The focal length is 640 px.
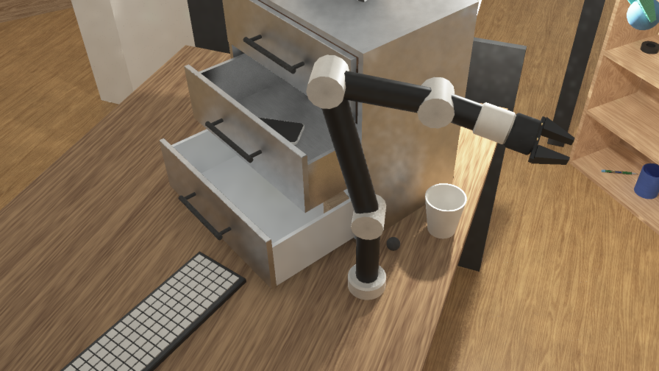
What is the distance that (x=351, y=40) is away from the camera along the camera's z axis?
1091 millimetres

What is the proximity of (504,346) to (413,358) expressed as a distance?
987 millimetres

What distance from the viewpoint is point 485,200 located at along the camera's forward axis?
80.77 inches

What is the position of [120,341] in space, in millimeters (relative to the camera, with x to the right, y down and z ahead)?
(-382, 285, 1174)

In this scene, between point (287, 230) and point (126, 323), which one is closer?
point (126, 323)

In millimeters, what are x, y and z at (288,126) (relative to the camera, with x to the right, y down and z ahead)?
(-89, -129, 1398)

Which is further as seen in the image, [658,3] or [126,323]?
[658,3]

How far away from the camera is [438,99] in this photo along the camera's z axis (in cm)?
99.0

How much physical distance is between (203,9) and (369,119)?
104.9 centimetres

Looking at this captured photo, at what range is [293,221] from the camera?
4.596 ft

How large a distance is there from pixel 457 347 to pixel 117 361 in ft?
3.948

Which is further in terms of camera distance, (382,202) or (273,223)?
(273,223)

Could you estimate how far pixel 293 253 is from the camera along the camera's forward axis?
4.110 ft

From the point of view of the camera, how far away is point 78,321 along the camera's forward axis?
1.230m

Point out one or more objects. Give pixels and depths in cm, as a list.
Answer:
- keyboard (162, 319): 120.9 cm
- ball (640, 18): 131.0 cm
- cup (445, 201): 138.9 cm

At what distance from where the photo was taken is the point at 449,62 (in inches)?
48.42

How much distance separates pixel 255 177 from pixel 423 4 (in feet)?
1.884

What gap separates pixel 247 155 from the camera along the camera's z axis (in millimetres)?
1222
